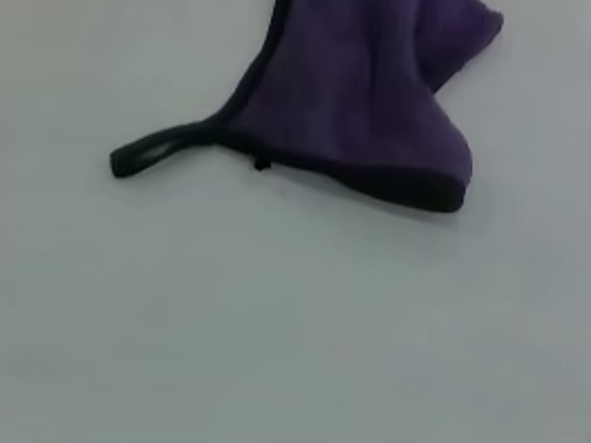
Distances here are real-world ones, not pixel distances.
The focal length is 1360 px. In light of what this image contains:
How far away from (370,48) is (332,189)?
0.06m

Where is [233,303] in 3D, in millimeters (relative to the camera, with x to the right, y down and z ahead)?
(-24, 32, 537)

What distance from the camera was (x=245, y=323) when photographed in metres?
0.53

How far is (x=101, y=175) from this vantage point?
0.56 meters

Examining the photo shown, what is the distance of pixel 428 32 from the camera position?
0.59 m

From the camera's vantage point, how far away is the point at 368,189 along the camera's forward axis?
565 millimetres

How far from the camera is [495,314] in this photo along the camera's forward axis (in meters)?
0.54

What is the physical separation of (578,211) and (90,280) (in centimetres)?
20.2

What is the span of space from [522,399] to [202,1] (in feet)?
0.74

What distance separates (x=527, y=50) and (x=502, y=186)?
7.2 cm

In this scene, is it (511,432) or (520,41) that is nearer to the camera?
(511,432)

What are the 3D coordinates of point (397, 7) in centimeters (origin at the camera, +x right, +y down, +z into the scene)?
(4.2, -9.0, 59.2)

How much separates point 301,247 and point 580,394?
12.3 cm

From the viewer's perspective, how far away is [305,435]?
510mm

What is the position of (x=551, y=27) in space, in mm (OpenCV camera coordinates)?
(112, -84, 621)

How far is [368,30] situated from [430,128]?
54mm

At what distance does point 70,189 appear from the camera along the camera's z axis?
558 mm

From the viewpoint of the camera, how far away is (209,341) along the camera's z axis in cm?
52.8

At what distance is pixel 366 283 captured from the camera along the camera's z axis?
0.55 m

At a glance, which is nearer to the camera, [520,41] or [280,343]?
[280,343]
